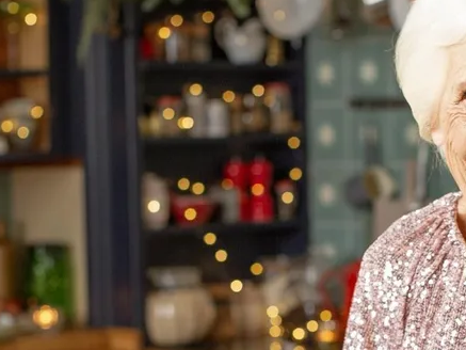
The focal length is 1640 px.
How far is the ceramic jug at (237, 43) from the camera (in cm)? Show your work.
Edge pixels: (215, 38), (267, 38)
Physical size ~ 13.9 cm
Size in pixels = 267 - 215 = 52 px
Depth = focal length * physical size / size in pixels = 1640 * 13.9 / 52 = 438.4 cm
